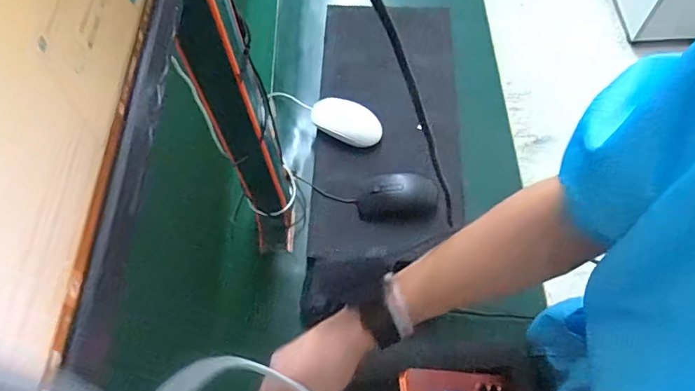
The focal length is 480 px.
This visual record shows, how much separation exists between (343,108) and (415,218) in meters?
0.20

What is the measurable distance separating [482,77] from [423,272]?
1.576ft

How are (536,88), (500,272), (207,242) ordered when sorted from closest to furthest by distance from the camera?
(500,272) → (207,242) → (536,88)

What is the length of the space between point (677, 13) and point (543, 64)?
44.8 centimetres

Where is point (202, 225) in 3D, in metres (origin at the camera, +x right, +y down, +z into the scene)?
(-0.197, 0.042, 0.649)

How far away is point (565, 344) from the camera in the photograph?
46.9cm

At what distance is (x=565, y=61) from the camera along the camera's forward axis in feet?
5.49

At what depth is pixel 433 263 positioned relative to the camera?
1.391ft

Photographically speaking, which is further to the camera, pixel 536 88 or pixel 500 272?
pixel 536 88

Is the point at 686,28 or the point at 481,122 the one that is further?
the point at 686,28

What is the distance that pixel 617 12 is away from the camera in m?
1.75

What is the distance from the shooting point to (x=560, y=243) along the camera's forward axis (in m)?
0.38

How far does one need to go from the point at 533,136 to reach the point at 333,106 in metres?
1.06

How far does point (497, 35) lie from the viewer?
1.74 m

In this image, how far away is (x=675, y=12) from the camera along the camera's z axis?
1600mm

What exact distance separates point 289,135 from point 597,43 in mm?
1447

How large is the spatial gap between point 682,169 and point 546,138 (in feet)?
4.56

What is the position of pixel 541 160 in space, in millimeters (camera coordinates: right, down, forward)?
(606, -111, 1500)

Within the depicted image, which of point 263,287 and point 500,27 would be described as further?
point 500,27

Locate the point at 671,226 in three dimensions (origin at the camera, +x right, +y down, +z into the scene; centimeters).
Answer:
(18.3, 1.8, 26.9)

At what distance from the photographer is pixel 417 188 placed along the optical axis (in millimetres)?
653

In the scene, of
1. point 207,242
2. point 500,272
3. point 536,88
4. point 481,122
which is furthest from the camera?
point 536,88

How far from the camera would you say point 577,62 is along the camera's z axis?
1.66 metres
